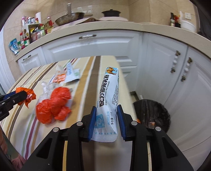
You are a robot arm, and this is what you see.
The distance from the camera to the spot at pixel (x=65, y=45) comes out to 0.476 meters.
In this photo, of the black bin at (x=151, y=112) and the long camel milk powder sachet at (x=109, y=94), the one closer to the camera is the long camel milk powder sachet.
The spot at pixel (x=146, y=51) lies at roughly 0.524 meters from the camera.
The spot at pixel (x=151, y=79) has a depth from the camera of 0.538 meters.
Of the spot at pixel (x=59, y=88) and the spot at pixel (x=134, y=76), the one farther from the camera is the spot at pixel (x=134, y=76).
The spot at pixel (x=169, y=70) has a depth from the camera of 0.334 meters.
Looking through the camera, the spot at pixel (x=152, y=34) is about 0.388 meters away.
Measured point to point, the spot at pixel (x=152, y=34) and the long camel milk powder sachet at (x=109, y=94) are 0.549 meters apart.
